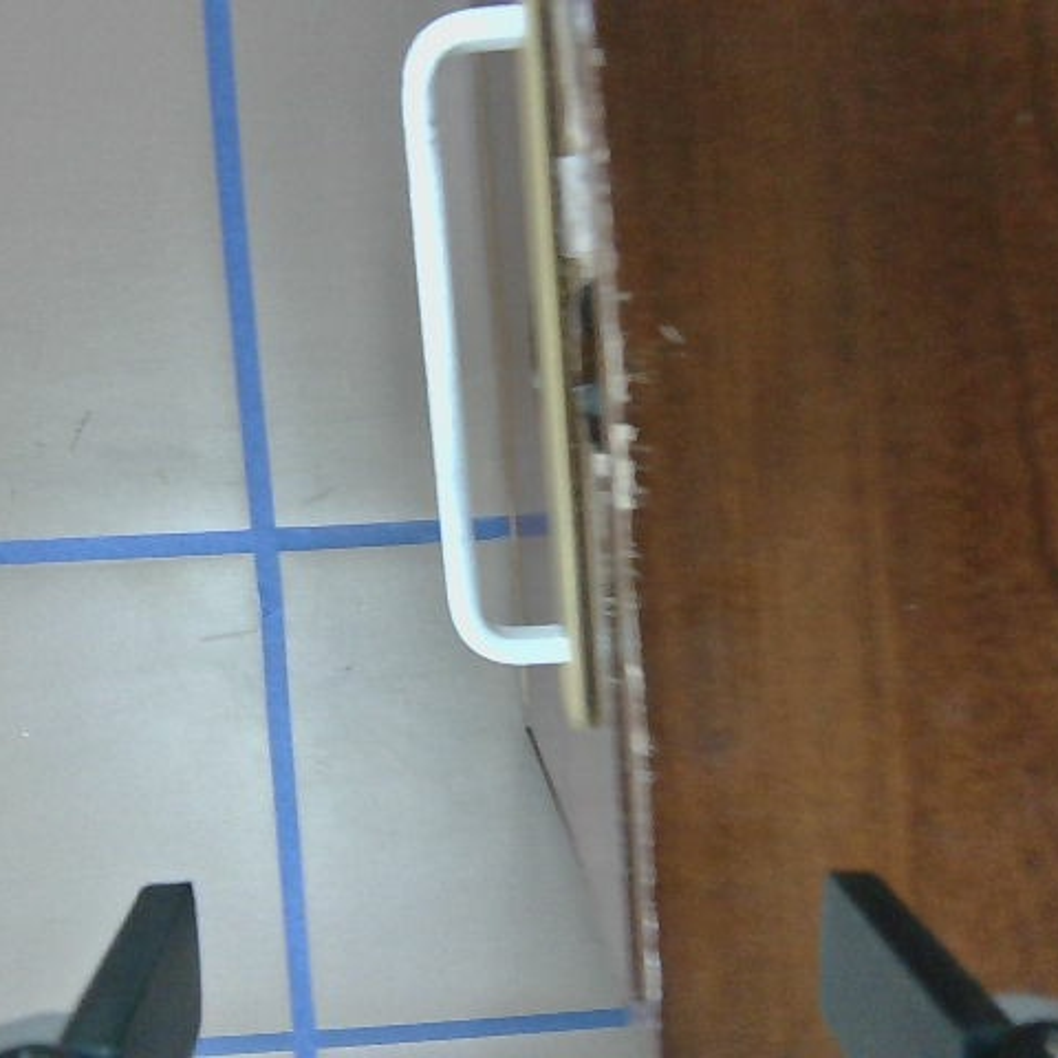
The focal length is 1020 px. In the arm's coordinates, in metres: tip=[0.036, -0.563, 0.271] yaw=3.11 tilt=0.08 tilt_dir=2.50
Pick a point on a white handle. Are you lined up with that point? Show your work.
White handle: at (545, 638)
Going straight down, the gripper lands at: (415, 567)
Gap right in the image ~ 0.027 m
Gap up in the image ~ 0.011 m (as if seen from straight overhead; perspective puts the point's pixel below the landing spot)
Image right, in the arm's axes = (cos(yaw), sin(yaw)) = (cos(3.11), sin(3.11)) = (-1.000, 0.032)
Image up, in the arm's axes = (-sin(yaw), cos(yaw)) = (-0.032, -1.000)
Move = gap right * image right + gap up * image up = 0.027 * (-1.000, 0.032) + 0.011 * (-0.032, -1.000) = (-0.027, -0.010) m
Goal = tip + move = (0.036, -0.563) + (-0.027, -0.010) = (0.009, -0.573) m
Length of the move = sqrt((-0.027)**2 + (-0.010)**2) = 0.029 m
Lined up (within 0.02 m)? 0.029 >= 0.02, so no
